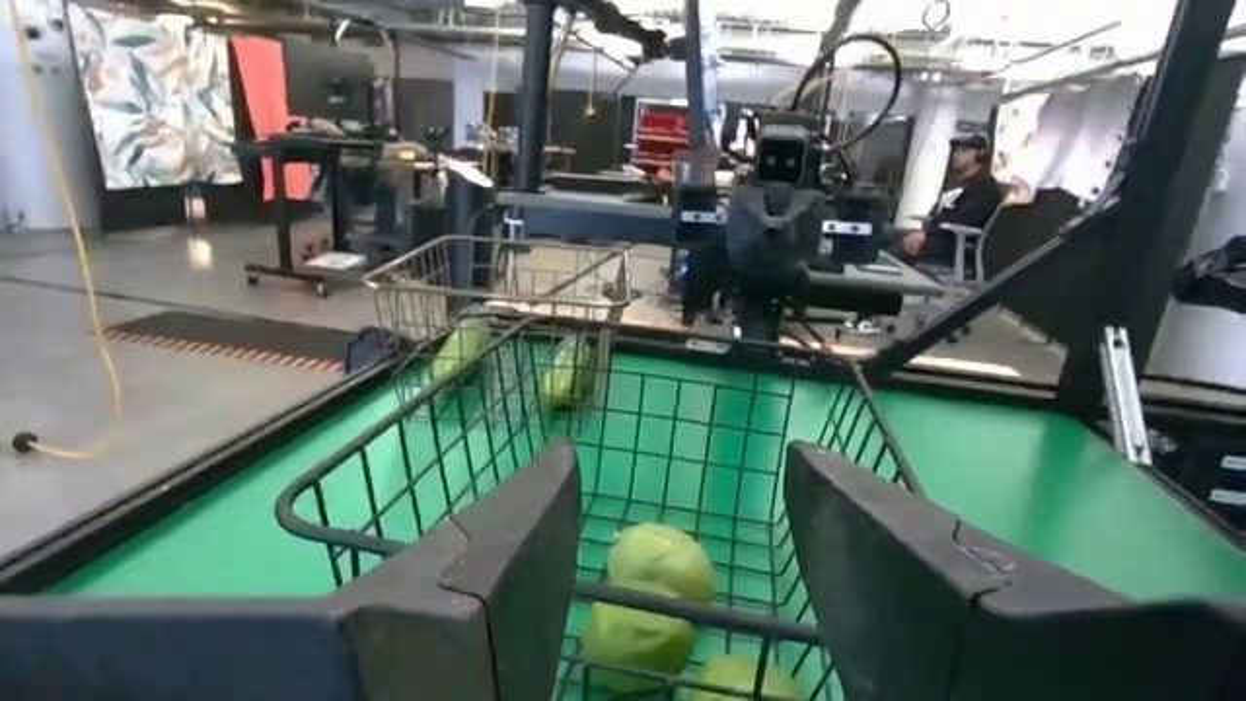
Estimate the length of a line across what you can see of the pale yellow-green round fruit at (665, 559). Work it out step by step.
Real size ≈ 5.3 cm
Edge pixels: (612, 546), (712, 571)
Apparent size = sqrt((712 - 612)^2 + (571 - 546)^2) = 103 px
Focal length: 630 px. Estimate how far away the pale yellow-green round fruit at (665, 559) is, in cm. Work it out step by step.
Depth = focal length * real size / apparent size = 630 * 5.3 / 103 = 32.4 cm
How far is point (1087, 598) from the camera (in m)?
0.06
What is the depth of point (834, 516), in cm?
8.5
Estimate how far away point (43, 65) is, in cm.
419.3
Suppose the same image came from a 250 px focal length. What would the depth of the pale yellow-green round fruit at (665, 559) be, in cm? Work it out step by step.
Depth = focal length * real size / apparent size = 250 * 5.3 / 103 = 12.9 cm
